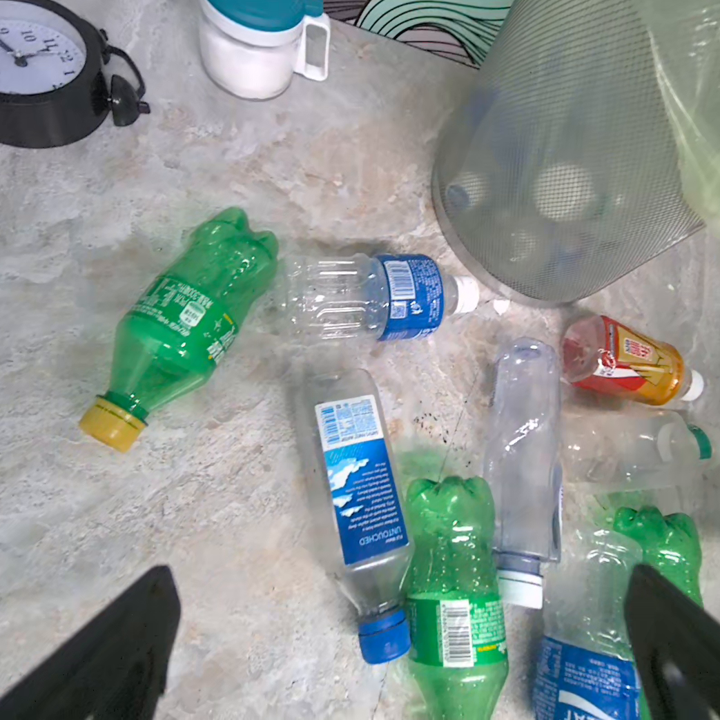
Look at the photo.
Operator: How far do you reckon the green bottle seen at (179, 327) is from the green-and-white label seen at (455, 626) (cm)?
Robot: ~23.1 cm.
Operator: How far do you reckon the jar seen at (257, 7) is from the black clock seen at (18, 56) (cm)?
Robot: ~17.2 cm.
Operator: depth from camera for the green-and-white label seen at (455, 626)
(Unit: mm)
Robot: ~271 mm.
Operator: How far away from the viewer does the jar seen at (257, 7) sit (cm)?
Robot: ~37.0 cm.
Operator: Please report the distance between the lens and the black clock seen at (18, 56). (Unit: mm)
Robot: ~332 mm.
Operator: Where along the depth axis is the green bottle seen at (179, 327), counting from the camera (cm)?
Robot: ~27.7 cm.
